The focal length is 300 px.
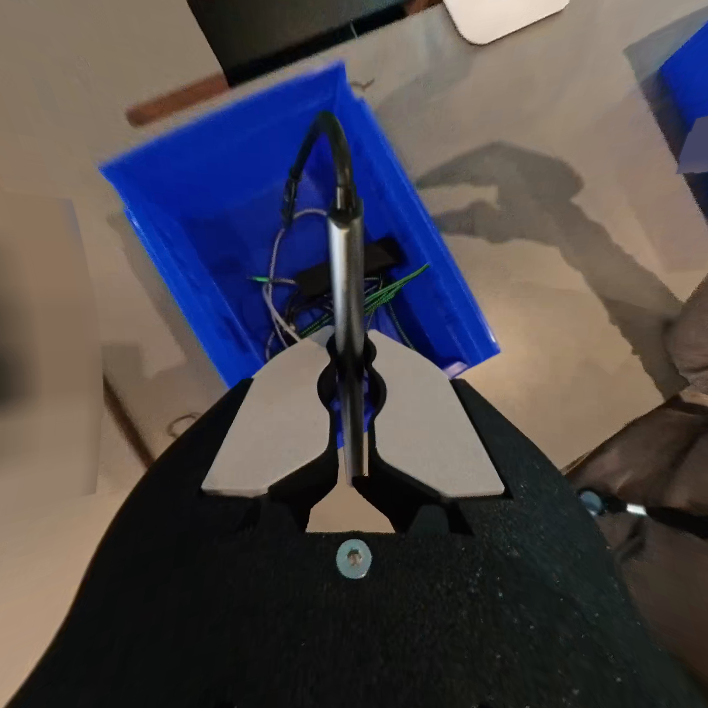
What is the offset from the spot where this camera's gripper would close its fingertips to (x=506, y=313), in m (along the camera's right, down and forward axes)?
(0.191, -0.040, 0.227)

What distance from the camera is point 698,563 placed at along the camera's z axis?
28.2cm

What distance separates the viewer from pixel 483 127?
1.209 ft

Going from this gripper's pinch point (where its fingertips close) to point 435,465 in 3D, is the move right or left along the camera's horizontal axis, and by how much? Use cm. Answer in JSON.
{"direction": "right", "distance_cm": 1.9}

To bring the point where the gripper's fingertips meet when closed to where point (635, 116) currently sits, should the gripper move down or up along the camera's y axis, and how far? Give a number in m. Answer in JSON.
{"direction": "up", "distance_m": 0.305}

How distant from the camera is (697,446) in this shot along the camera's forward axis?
13.32 inches

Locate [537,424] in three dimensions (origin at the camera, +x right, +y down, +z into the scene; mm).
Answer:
(230, 89, 372)

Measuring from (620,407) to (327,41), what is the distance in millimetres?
581

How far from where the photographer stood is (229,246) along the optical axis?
0.327m

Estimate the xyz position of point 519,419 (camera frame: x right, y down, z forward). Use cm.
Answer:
(20.5, 8.2, 37.0)

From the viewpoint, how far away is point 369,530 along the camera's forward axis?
1.134 ft

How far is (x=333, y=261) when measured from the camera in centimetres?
9.4

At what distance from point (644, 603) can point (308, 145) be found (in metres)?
0.506

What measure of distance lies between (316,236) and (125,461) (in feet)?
1.032

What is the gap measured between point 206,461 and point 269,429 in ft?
0.051

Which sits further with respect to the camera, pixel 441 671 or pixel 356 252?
pixel 356 252

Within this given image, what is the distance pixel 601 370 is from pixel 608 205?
0.706 feet

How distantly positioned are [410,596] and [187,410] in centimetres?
33.8

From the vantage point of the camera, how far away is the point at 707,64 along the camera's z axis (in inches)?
14.13

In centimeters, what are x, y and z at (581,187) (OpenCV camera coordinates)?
(29.5, -21.6, 38.4)

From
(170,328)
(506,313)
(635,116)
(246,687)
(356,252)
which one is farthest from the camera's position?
(635,116)

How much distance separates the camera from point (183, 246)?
29.0 cm

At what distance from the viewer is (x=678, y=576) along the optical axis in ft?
0.945

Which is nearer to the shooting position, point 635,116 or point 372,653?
point 372,653

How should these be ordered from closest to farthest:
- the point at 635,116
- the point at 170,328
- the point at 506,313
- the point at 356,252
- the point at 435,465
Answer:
the point at 435,465
the point at 356,252
the point at 170,328
the point at 506,313
the point at 635,116

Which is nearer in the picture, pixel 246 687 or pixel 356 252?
pixel 246 687

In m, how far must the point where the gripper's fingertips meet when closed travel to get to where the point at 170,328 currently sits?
0.267
